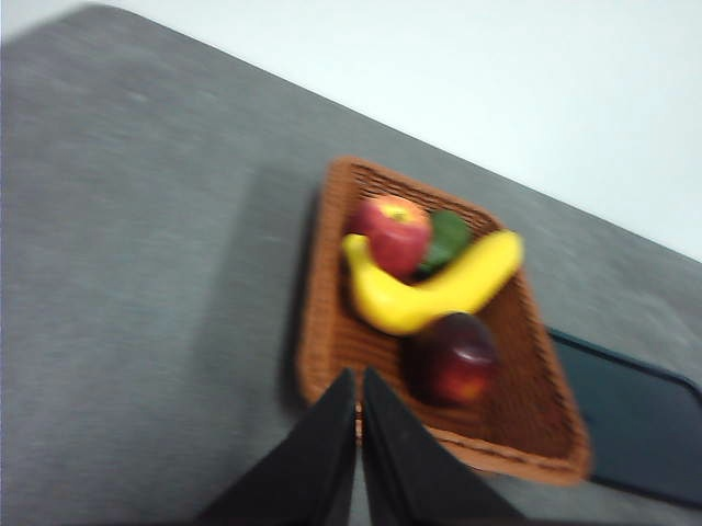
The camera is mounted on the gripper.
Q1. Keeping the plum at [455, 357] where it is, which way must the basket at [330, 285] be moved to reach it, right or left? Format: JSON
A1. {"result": "right"}

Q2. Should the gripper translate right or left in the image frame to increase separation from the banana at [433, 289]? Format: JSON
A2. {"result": "left"}

